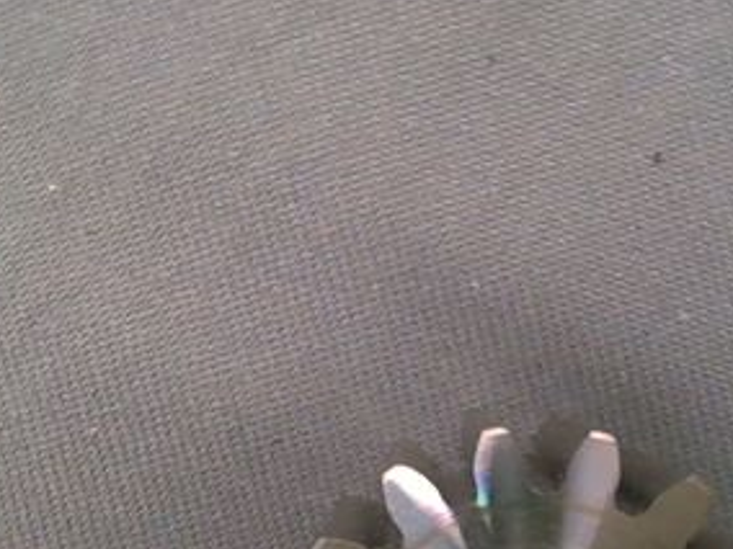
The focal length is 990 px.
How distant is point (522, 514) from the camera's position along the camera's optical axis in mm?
78

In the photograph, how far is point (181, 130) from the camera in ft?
0.35

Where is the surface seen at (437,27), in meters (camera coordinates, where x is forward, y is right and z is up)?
(0.106, 0.008, 0.026)

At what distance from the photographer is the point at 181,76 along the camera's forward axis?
10.6 centimetres

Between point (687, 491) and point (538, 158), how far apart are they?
0.04m

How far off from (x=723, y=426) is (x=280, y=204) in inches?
2.04

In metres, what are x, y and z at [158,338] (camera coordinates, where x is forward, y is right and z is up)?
(0.105, -0.022, -0.007)

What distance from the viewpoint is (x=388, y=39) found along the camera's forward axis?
10.6cm

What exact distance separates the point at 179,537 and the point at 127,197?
0.04 meters

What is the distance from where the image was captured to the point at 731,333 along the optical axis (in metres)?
0.10

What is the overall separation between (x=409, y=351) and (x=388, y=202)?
0.02m

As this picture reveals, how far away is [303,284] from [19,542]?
0.04m

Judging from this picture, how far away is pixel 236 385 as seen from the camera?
0.10 m

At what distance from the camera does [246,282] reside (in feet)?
0.34

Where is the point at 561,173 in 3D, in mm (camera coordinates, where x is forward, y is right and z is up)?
(104, 20, 10)

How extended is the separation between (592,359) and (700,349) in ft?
0.04

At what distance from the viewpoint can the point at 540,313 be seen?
10.3 cm

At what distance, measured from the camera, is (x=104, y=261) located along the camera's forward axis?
10.5 cm
